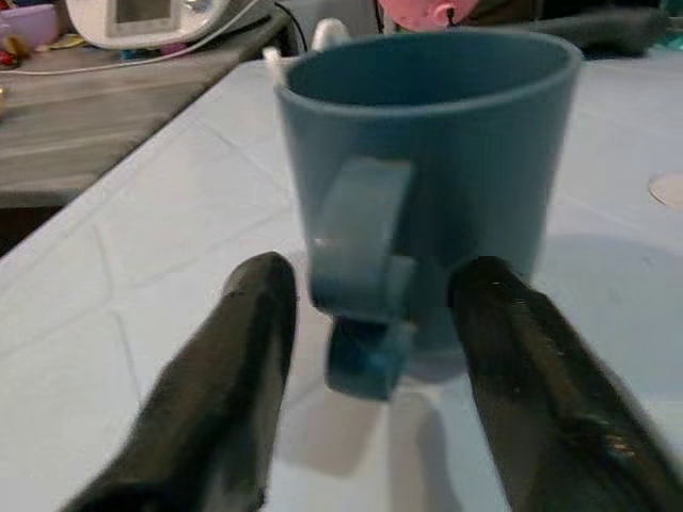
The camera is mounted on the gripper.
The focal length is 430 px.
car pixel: can't see any car
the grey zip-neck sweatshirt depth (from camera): no grey zip-neck sweatshirt visible
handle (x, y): (363, 251)
